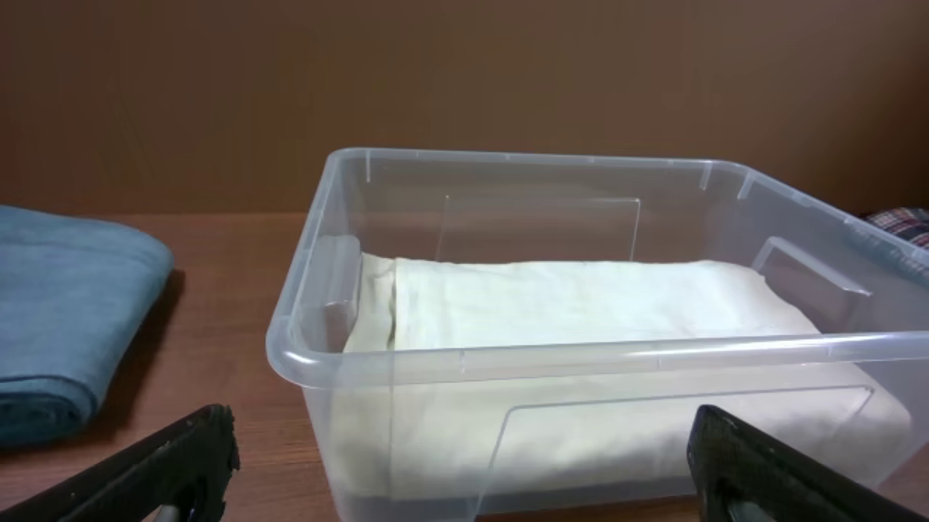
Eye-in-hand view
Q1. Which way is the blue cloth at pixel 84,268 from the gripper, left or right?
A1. Left.

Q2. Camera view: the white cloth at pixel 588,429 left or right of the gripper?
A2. Right.

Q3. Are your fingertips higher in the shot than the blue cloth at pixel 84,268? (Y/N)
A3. N.

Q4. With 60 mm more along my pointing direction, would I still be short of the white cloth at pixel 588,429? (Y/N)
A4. Y.

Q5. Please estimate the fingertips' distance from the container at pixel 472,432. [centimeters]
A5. Approximately 12.0 cm.

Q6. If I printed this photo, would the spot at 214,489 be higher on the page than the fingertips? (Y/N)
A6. N.

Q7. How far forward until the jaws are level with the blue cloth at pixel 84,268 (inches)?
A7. Approximately 10.0 in.

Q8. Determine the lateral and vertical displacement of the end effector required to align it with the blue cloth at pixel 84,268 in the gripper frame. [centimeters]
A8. Left: 29.9 cm; down: 9.4 cm.

